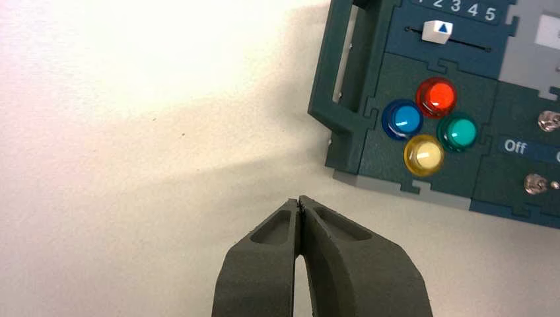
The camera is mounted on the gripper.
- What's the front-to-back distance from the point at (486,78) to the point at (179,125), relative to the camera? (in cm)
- About 6.4 cm further away.
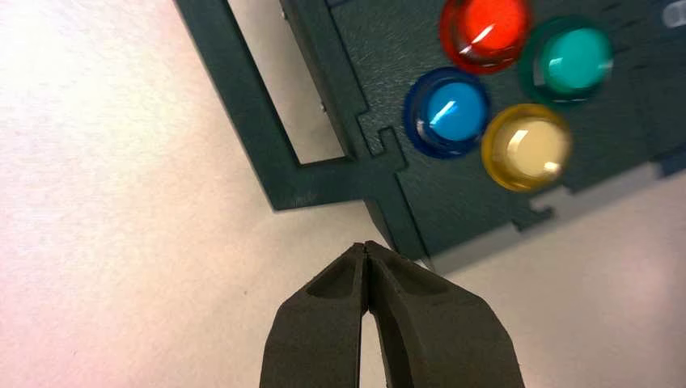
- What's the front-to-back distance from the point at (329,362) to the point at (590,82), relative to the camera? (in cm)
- About 5.9 cm further away.
